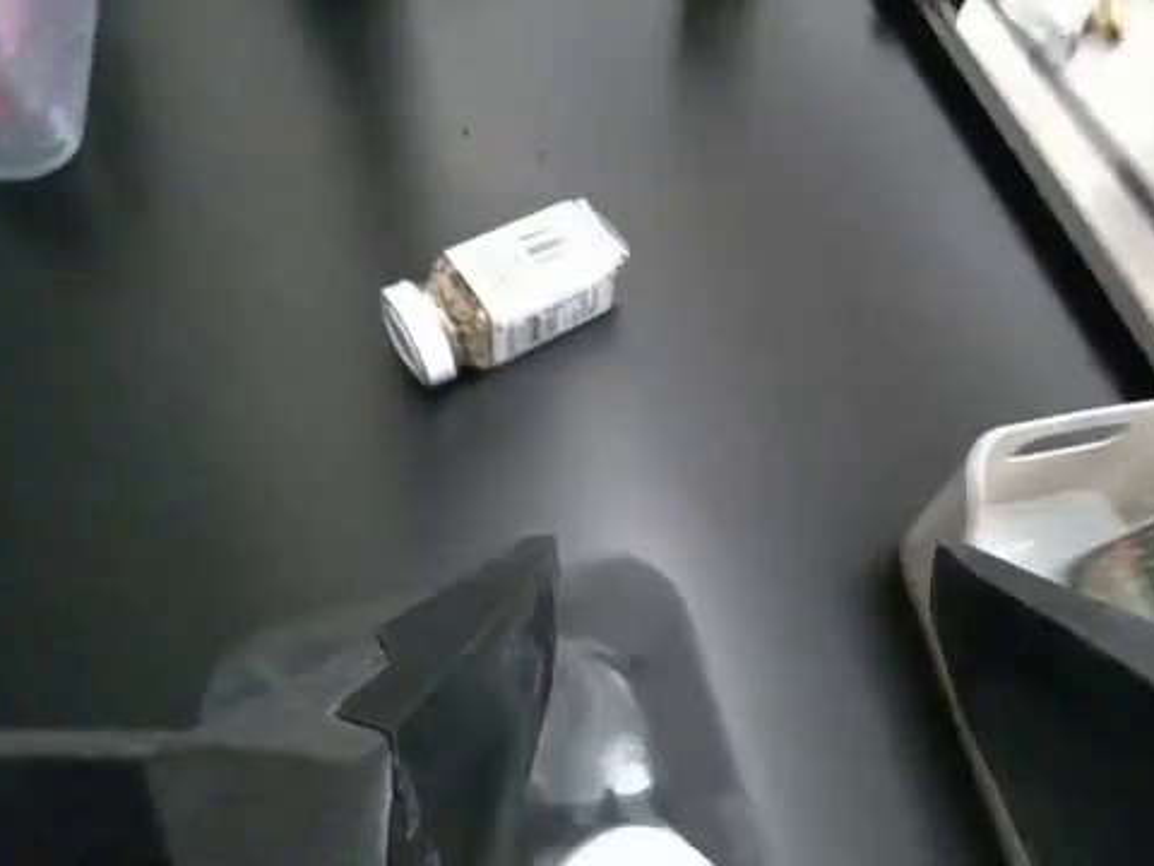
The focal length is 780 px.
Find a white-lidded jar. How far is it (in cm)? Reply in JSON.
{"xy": [515, 287], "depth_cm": 33.9}
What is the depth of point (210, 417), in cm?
32.9
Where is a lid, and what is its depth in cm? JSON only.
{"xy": [414, 316], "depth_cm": 33.5}
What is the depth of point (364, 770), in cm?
5.6
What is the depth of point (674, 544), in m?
0.339
